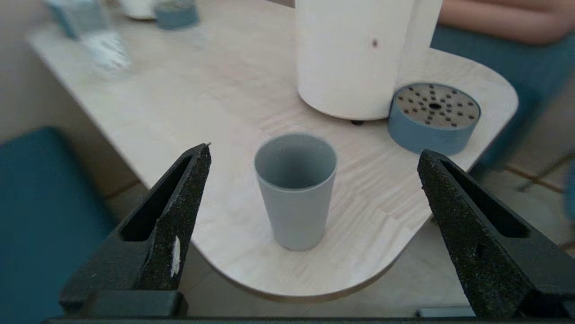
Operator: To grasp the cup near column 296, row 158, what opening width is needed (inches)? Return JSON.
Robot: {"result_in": 2.6}
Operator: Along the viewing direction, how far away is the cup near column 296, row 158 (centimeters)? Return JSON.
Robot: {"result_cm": 31.8}
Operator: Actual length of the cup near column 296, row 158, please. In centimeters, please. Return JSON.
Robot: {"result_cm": 12.9}
